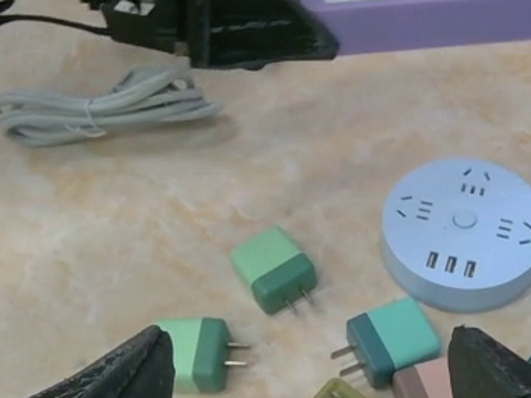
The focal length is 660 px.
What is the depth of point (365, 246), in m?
0.46
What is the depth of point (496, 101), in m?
0.54
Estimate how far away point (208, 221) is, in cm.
48.1
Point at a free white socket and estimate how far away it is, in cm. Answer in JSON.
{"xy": [464, 215], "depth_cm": 43.5}
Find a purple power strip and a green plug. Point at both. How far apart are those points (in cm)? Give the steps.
Purple power strip: at (473, 2), depth ~ 38.0 cm
Green plug: at (272, 264), depth ~ 42.4 cm
Difference across the image ~ 19.4 cm
Depth difference = 42.4 - 38.0 = 4.4 cm
Distance = sqrt(difference across the image**2 + depth difference**2) = sqrt(19.4**2 + 4.4**2) = 19.9 cm
